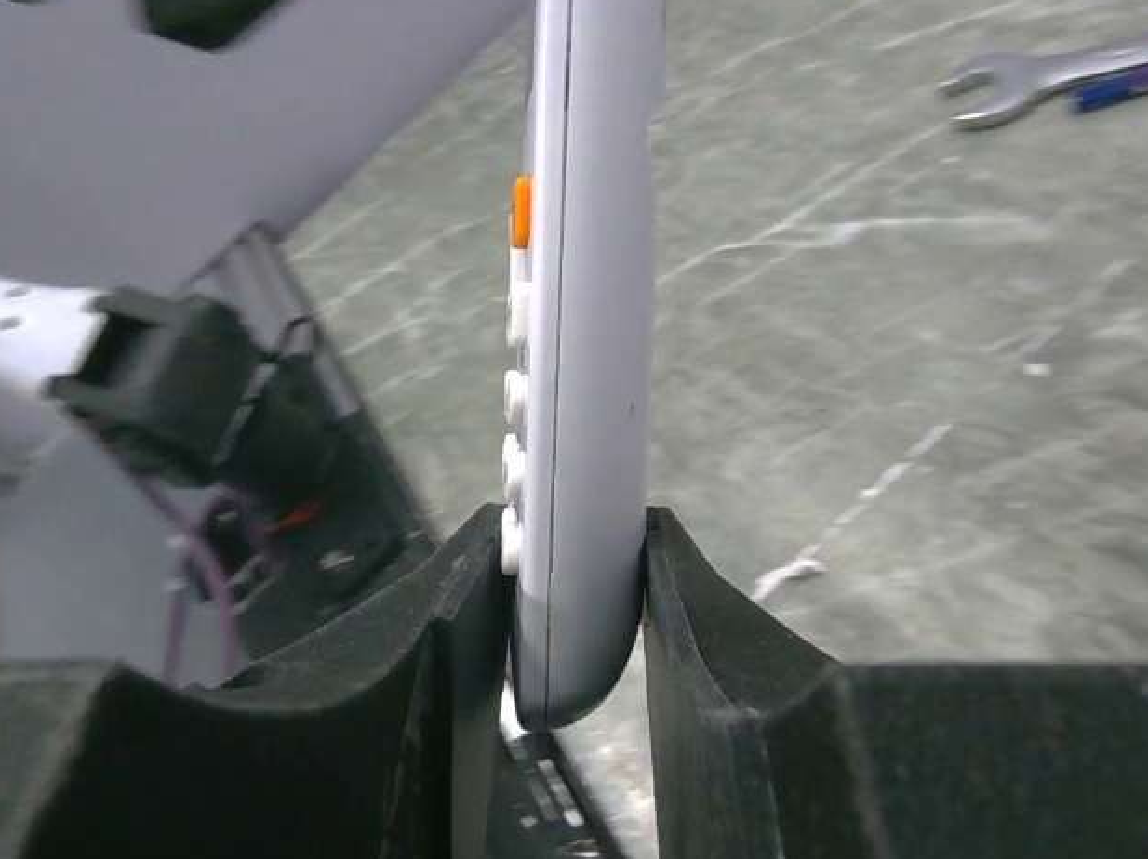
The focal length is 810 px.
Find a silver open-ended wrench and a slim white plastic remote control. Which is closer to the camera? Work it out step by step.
Silver open-ended wrench: pixel (1022, 79), depth ≈ 39.5 cm
Slim white plastic remote control: pixel (583, 229), depth ≈ 10.7 cm
Depths: 10.7 < 39.5
Closer to the camera: slim white plastic remote control
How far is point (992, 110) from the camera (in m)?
0.395
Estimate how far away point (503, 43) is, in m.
0.651
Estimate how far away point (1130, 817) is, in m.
0.029
